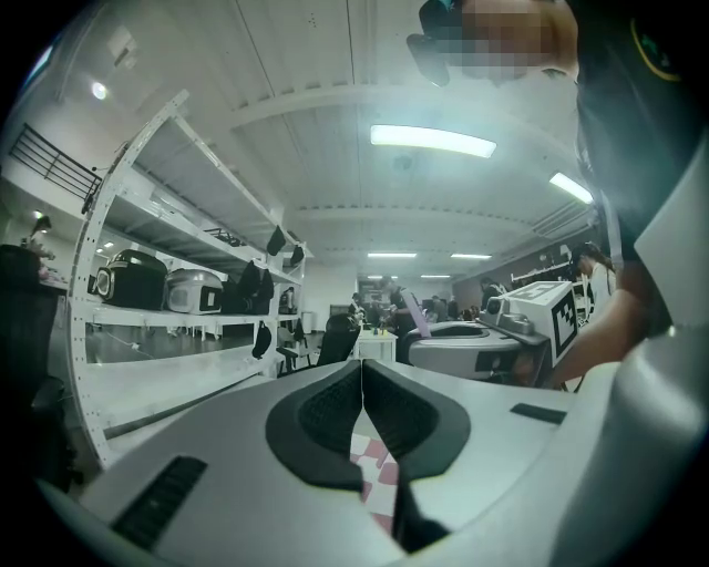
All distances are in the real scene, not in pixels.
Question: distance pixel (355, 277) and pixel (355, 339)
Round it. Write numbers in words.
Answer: three hundred ninety-eight centimetres

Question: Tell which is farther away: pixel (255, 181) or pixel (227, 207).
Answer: pixel (255, 181)

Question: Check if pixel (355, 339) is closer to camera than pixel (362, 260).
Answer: yes

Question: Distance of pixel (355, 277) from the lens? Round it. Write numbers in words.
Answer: five hundred forty-one centimetres

